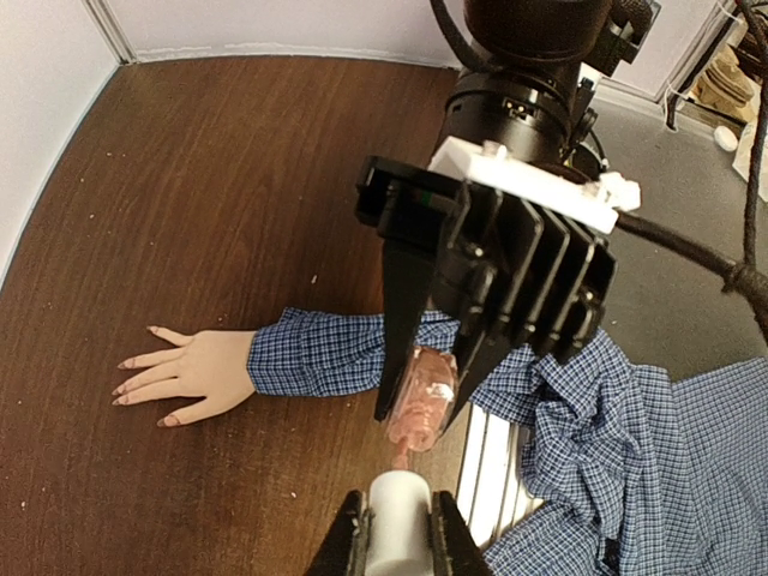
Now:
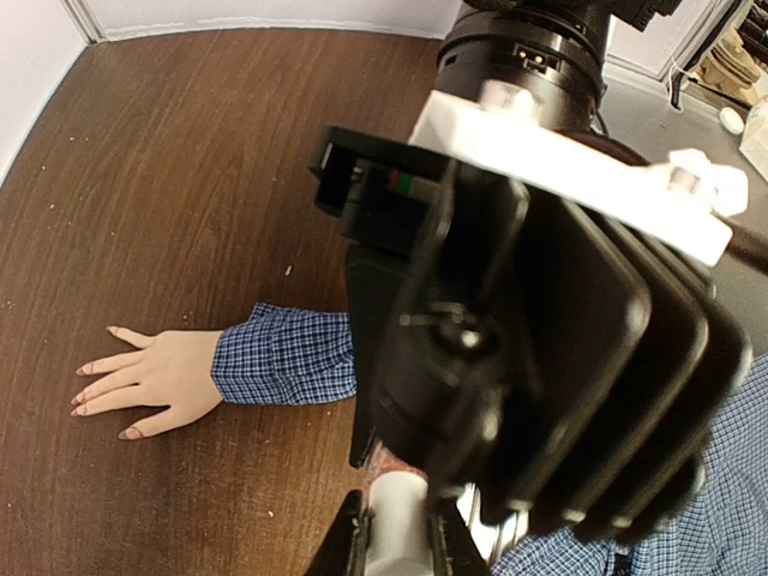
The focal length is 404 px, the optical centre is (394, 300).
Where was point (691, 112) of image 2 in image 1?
[686, 131]
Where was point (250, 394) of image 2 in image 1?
[280, 385]
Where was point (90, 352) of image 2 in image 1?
[130, 349]
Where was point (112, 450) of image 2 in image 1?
[148, 437]
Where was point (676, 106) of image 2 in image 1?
[671, 126]
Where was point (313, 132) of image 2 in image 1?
[336, 155]
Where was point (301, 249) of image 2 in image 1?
[326, 260]
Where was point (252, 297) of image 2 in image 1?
[281, 302]
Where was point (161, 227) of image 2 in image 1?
[197, 238]
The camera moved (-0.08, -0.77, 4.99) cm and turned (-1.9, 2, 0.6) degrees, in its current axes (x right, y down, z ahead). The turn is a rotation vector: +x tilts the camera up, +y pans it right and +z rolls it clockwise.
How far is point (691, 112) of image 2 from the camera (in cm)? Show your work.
Same point in image 1: (686, 131)
Lens distortion: too large to triangulate
Depth ≈ 47.1 cm
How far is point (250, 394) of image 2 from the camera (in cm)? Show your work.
Same point in image 1: (280, 385)
Lens distortion: too large to triangulate
Depth ≈ 30.6 cm
